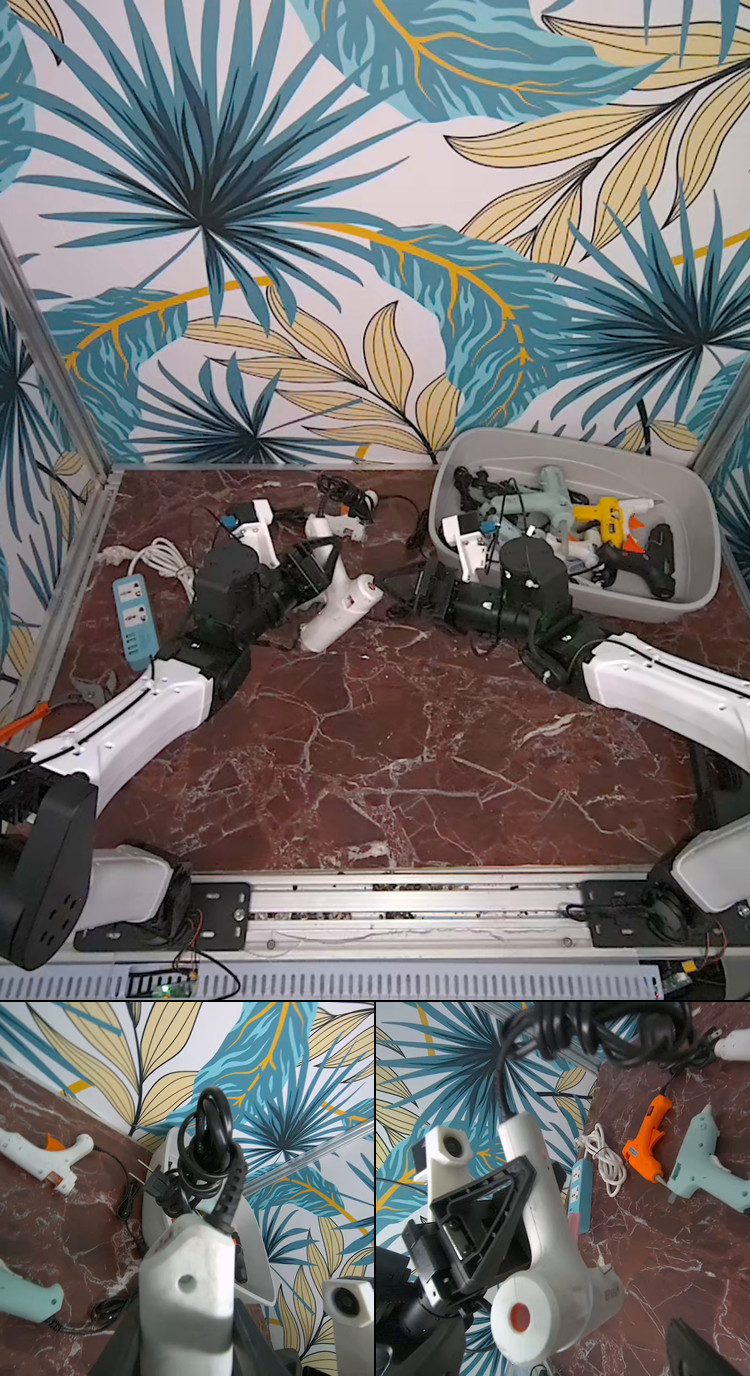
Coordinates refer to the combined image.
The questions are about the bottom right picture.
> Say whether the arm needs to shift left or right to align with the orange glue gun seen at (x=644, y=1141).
Right
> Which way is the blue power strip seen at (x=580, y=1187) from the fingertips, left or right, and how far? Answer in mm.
34 millimetres right
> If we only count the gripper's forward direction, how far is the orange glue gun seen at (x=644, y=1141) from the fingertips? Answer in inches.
12.5 inches
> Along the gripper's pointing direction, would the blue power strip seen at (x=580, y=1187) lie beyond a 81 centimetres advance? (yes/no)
No
